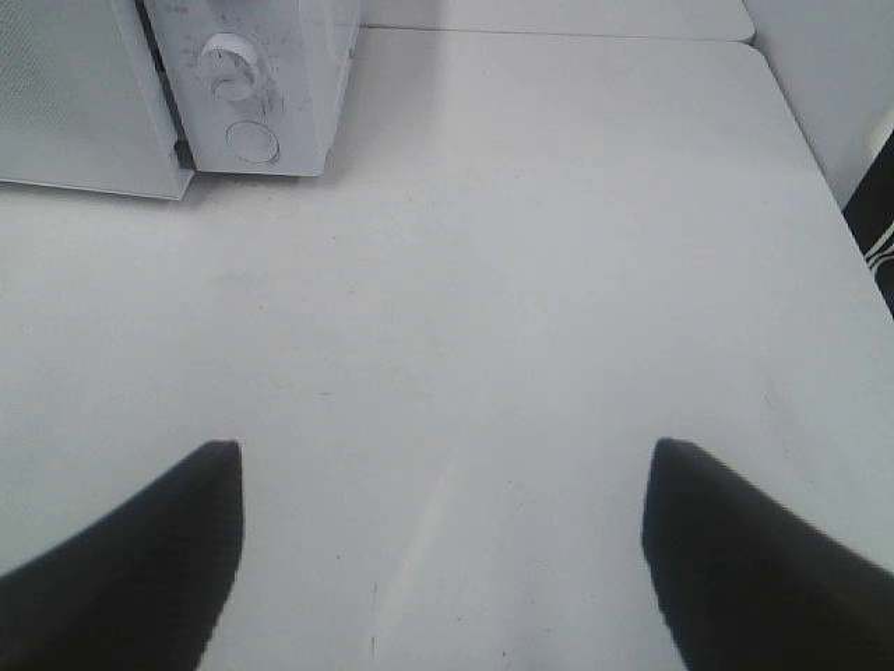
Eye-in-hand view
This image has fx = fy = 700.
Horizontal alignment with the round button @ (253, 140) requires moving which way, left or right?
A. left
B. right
A. left
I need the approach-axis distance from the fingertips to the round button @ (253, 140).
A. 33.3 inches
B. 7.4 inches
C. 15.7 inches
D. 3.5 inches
C. 15.7 inches
